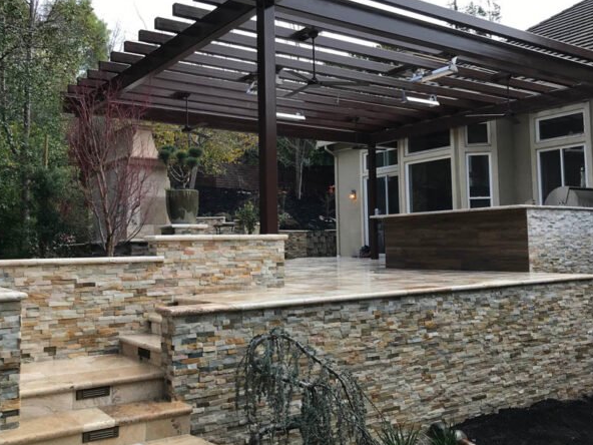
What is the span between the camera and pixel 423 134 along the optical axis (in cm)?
1248

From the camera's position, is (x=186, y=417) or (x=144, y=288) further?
(x=144, y=288)

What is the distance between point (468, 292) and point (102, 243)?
5031 mm

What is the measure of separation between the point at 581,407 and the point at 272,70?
15.6 feet

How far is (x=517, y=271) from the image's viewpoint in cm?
767

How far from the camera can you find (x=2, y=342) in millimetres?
3421

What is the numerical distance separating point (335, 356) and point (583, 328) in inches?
140

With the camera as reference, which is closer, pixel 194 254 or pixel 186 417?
pixel 186 417

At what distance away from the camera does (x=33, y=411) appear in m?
3.61

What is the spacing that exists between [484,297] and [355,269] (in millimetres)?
4271

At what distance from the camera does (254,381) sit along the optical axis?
374cm

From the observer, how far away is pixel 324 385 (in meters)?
3.63

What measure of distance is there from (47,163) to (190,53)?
9.56 ft

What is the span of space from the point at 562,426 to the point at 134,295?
13.7ft

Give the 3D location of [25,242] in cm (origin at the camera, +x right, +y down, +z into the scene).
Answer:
(-342, 25, 730)

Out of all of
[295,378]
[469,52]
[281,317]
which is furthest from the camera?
[469,52]

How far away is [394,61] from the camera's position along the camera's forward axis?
8.23m

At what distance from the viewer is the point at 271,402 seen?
3.69m

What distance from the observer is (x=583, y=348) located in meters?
6.61

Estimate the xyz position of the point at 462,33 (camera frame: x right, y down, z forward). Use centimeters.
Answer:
(211, -241, 738)

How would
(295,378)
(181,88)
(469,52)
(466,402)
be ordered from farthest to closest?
(181,88) → (469,52) → (466,402) → (295,378)

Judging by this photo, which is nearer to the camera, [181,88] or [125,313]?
[125,313]

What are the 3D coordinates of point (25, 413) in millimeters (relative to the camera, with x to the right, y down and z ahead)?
(-1671, 1176, 3586)
